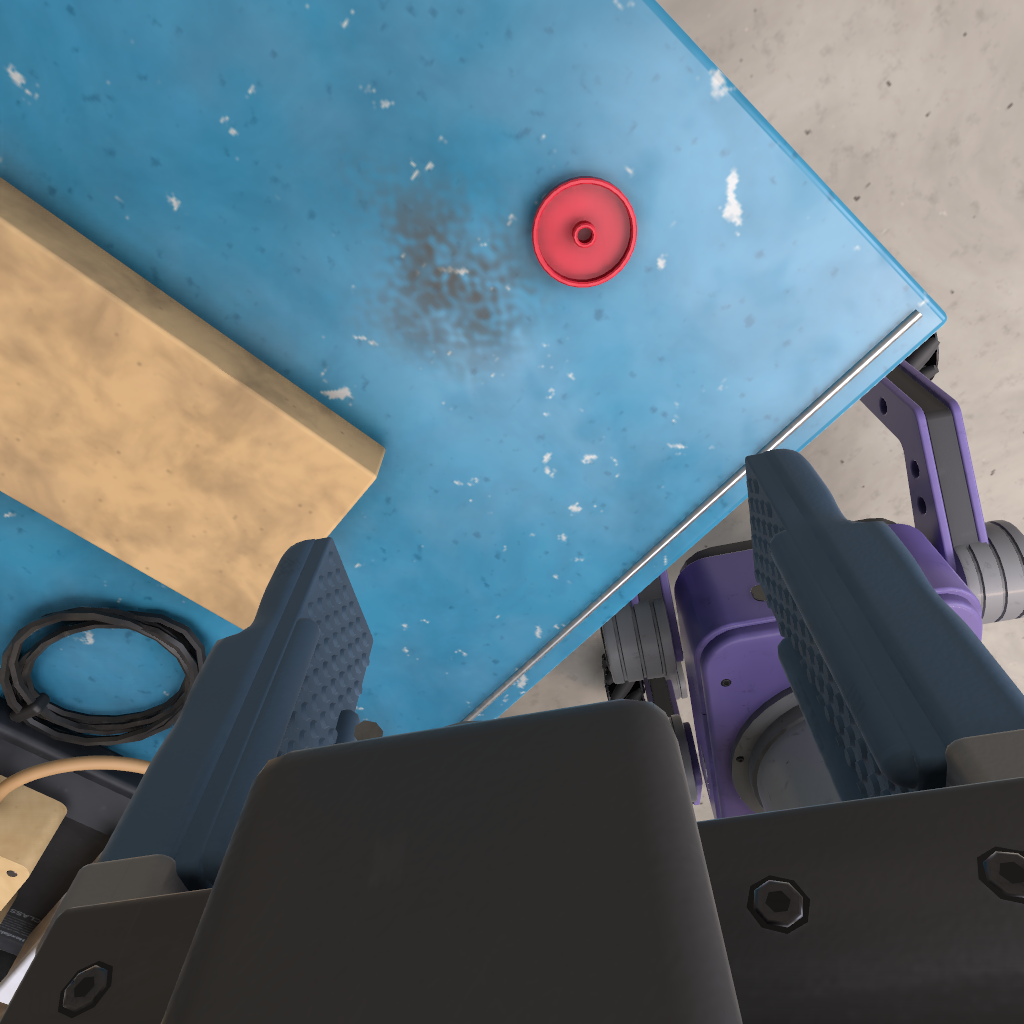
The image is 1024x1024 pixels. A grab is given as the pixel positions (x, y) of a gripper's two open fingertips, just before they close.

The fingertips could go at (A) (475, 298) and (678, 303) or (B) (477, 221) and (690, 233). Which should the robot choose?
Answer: B

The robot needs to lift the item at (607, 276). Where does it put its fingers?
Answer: [[510, 265], [660, 197]]

